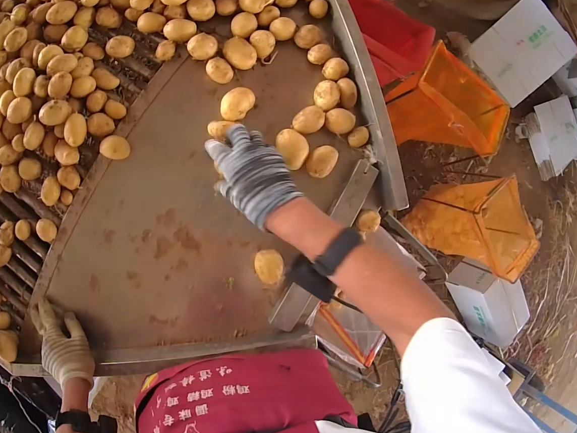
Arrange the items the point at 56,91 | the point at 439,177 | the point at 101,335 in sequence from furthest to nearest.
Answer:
the point at 439,177 → the point at 101,335 → the point at 56,91

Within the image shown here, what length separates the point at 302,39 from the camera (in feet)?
1.448

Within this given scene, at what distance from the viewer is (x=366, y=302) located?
324mm

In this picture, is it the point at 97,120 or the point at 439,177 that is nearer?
the point at 97,120

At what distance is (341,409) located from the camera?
32.3 cm

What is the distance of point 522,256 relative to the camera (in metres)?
0.762

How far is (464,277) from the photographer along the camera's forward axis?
1172 mm

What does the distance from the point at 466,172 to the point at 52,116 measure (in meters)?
1.549

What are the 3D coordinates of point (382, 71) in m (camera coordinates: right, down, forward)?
(0.241, -0.371, 0.700)

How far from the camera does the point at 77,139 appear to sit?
36.1 cm

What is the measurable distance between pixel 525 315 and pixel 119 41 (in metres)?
1.704

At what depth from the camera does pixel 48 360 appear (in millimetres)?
327

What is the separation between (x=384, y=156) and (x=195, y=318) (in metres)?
0.400

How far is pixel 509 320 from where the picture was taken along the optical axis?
1079 millimetres

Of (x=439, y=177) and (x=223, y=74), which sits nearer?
(x=223, y=74)

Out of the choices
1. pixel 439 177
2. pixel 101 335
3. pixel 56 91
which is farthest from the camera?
pixel 439 177

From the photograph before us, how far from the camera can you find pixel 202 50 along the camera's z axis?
1.316ft

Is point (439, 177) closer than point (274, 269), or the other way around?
point (274, 269)

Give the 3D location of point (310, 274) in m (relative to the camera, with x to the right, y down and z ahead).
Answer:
(0.027, 0.070, 0.373)

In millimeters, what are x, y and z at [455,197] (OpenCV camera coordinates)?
(605, -77, 1004)

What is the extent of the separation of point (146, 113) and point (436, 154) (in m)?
1.228

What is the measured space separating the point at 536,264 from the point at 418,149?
3.467 ft

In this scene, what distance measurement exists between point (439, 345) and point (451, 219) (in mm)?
917
